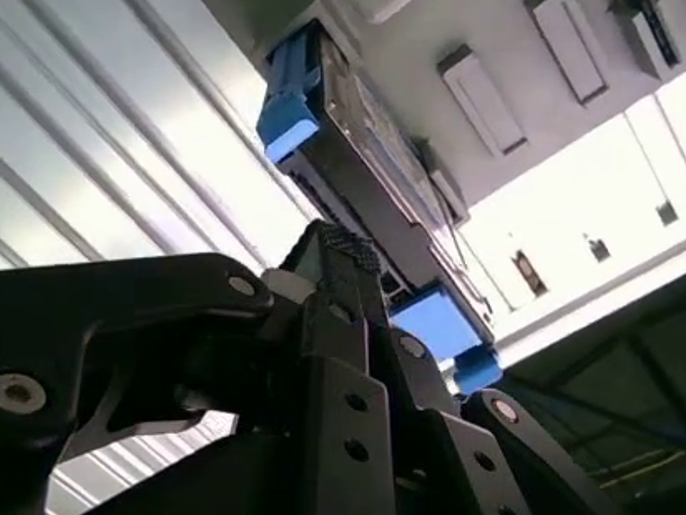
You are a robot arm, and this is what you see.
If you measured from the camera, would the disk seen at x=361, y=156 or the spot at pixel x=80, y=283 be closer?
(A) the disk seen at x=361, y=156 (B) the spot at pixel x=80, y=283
B
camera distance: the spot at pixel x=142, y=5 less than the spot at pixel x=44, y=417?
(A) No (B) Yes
A
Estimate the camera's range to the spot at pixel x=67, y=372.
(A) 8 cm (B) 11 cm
A
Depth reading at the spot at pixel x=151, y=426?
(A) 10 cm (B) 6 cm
A
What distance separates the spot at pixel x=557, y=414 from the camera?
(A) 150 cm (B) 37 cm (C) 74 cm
A
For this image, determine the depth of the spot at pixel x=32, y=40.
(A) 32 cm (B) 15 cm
A
